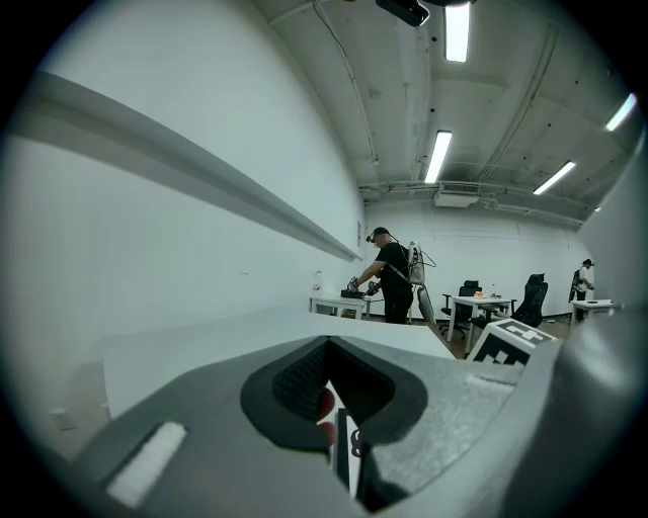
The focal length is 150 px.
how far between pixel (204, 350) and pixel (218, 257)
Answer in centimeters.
47 centimeters

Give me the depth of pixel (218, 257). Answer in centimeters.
68 centimeters

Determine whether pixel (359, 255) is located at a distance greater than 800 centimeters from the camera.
no

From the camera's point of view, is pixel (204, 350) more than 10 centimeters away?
yes

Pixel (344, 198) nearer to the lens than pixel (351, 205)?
yes

